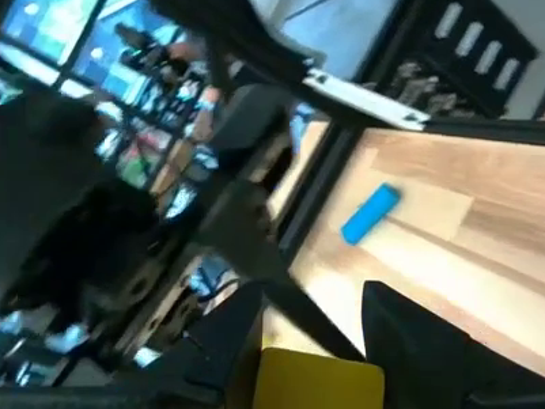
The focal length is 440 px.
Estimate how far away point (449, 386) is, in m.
0.061
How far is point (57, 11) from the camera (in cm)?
299.6
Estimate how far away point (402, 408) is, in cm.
7.8
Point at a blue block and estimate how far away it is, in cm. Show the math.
Location: (383, 199)
Endpoints: (344, 239), (395, 188)
Size in the image = √((395 - 344)² + (239 - 188)²) = 72 px
Actual size ≈ 7.9 cm
Depth = focal length × actual size / size in the image = 440 × 7.9 / 72 = 48.3 cm
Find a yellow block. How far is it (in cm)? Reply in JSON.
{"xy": [320, 393], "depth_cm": 8.9}
